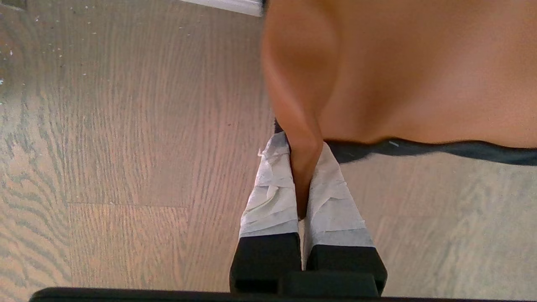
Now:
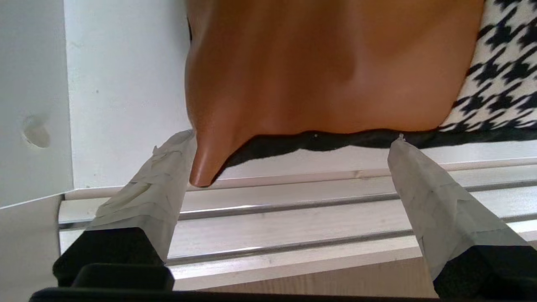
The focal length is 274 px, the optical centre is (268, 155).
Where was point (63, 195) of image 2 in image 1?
out of view
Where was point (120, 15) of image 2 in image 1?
out of view
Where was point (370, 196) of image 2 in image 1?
out of view
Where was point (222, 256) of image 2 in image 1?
out of view
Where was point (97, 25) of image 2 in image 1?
out of view
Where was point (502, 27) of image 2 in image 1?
out of view
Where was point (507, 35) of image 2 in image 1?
out of view
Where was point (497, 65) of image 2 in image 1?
out of view
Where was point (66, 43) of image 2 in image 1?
out of view
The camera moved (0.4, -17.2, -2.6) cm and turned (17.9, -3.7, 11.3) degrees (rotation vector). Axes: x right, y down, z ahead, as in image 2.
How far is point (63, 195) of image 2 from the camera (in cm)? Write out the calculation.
Match in image 1: out of view, so can't triangulate
Estimated depth ≈ 22.2 cm
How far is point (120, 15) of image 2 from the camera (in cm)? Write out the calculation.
Match in image 1: out of view, so can't triangulate
Estimated depth ≈ 22.0 cm
